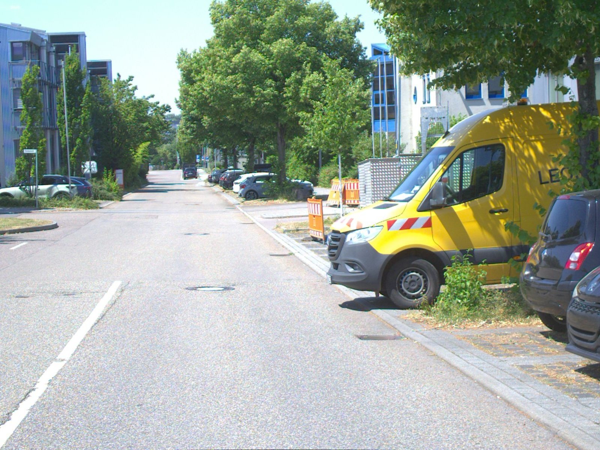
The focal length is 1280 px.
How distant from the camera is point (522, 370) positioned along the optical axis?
1112cm

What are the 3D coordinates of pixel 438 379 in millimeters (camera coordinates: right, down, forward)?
(1189, 1312, 11026)

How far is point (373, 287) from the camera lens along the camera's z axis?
16625mm

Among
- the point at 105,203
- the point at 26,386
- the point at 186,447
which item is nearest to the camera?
the point at 186,447

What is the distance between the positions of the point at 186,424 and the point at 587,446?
8.90 ft

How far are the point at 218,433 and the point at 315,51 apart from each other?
5538 centimetres

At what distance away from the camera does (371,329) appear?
14903mm

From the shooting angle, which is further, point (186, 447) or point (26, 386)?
point (26, 386)

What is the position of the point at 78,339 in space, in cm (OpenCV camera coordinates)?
(-246, 127, 1425)

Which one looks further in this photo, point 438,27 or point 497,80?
point 497,80

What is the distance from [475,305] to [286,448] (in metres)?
7.00

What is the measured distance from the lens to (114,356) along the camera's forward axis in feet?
42.0

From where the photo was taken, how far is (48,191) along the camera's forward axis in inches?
2425

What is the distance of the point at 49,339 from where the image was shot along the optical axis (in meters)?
14.3

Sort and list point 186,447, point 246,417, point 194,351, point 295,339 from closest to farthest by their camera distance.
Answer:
1. point 186,447
2. point 246,417
3. point 194,351
4. point 295,339

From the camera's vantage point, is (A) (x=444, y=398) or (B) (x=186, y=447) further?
(A) (x=444, y=398)

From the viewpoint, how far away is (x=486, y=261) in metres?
16.6

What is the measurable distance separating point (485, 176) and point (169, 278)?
8080mm

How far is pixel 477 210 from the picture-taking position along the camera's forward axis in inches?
652

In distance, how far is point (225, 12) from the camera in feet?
209

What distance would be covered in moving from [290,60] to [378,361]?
5106 cm

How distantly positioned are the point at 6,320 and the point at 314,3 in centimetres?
4854

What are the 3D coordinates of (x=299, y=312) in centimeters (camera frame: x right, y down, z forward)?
(-1, 116, 1717)
